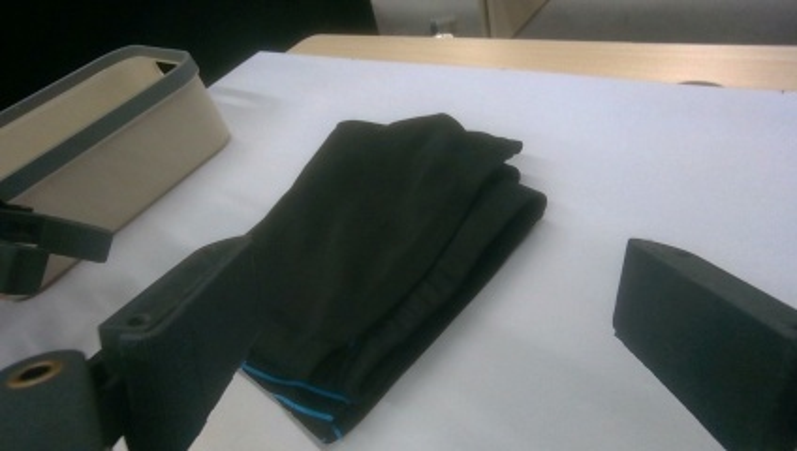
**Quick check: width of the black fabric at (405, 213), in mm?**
198 millimeters or so.

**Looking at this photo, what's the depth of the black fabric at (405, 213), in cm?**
24.4 centimeters, roughly.

